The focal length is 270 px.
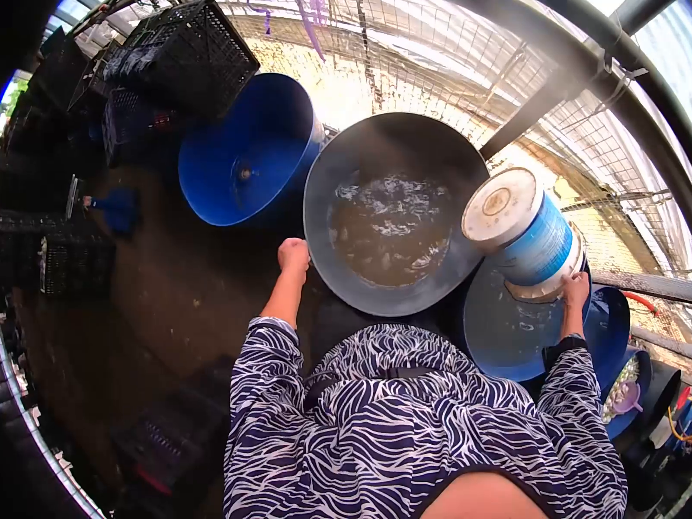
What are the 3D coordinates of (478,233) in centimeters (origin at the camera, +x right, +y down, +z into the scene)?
(29.8, -5.9, 54.4)

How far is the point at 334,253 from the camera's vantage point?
1.109 m

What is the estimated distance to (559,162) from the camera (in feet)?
4.723

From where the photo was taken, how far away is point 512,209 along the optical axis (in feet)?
1.542

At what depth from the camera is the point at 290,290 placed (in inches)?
17.33

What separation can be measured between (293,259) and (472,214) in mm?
446

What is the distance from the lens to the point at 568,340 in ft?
1.117

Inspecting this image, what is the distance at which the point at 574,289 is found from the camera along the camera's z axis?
0.410 metres

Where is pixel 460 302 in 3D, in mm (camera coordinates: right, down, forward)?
(327, 126, 709)

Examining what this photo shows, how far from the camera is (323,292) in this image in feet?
2.885

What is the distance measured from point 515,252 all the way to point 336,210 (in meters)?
0.749

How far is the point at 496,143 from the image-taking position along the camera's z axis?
1.923ft

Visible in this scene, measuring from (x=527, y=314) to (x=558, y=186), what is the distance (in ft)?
4.537

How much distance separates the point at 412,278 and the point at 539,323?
1.858 feet

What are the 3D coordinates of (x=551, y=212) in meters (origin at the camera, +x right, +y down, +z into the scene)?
(0.446, -0.105, 0.445)

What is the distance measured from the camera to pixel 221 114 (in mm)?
785
